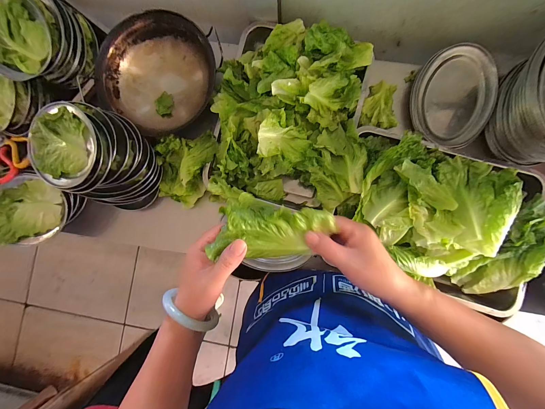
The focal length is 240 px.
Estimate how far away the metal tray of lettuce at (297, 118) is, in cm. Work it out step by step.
Opposite edges: (282, 24), (282, 202)
Actual span ≈ 37.0 cm
Span in the image = 202 − 24 = 178 px
Depth = focal length × actual span ÷ span in the image = 240 × 37.0 ÷ 178 = 49.9 cm
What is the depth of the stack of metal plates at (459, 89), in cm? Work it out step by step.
Opposite edges: (457, 44), (457, 149)
Actual span ≈ 21.9 cm
Span in the image = 149 − 44 = 105 px
Depth = focal length × actual span ÷ span in the image = 240 × 21.9 ÷ 105 = 50.1 cm
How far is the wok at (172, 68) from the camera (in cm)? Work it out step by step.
Opposite edges: (96, 63), (222, 63)
Actual span ≈ 28.0 cm
Span in the image = 222 − 96 = 126 px
Depth = focal length × actual span ÷ span in the image = 240 × 28.0 ÷ 126 = 53.3 cm
